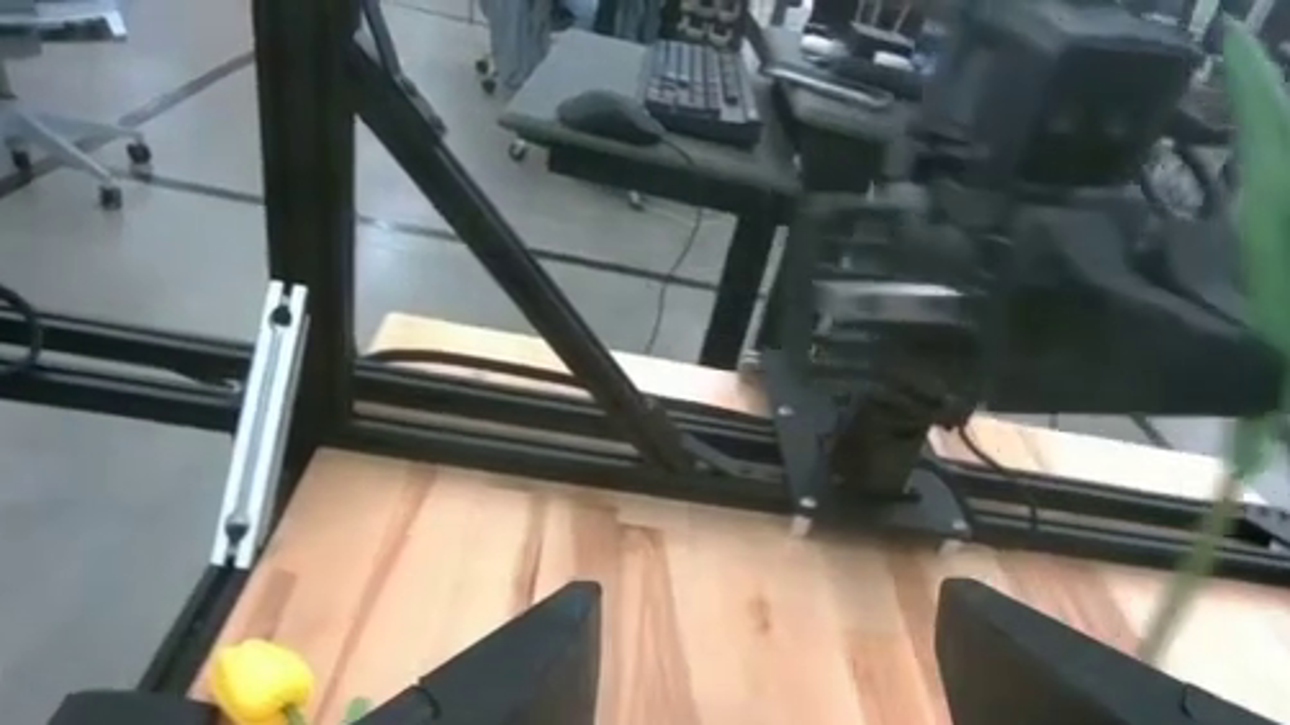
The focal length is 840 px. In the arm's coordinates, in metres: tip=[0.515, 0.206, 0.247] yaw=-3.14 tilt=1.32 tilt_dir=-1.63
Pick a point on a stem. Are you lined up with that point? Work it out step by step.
Stem: pixel (1288, 376)
Going straight down, the gripper lands: below the image
Error right in the image ≈ 0.122 m
Error up in the image ≈ 0.084 m
Image right, in the arm's axes = (cos(yaw), sin(yaw)) = (cos(-3.14), sin(-3.14)) = (-1.000, -0.002)
Image up, in the arm's axes = (-sin(yaw), cos(yaw)) = (0.002, -1.000)
Move = error right * image right + error up * image up = 0.122 * (-1.000, -0.002) + 0.084 * (0.002, -1.000) = (-0.122, -0.084) m
Target = tip + move = (0.515, 0.206) + (-0.122, -0.084) = (0.393, 0.122) m
Length of the move = sqrt((-0.122)^2 + (-0.084)^2) = 0.148 m
Lined up (within 0.02 m)? 0.148 >= 0.02, so no
